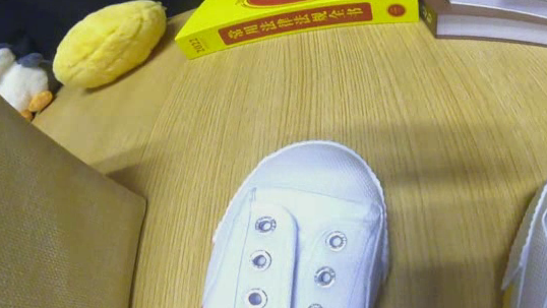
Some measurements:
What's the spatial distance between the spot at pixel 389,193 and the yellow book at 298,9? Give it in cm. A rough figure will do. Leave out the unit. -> 25
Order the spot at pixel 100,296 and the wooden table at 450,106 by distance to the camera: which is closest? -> spot at pixel 100,296
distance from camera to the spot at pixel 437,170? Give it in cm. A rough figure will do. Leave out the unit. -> 18
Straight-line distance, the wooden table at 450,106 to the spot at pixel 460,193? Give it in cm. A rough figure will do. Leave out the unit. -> 9
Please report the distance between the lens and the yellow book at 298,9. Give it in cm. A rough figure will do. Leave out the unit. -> 32
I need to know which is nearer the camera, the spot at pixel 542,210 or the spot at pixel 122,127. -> spot at pixel 542,210
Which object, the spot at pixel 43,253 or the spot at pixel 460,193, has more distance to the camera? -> spot at pixel 460,193
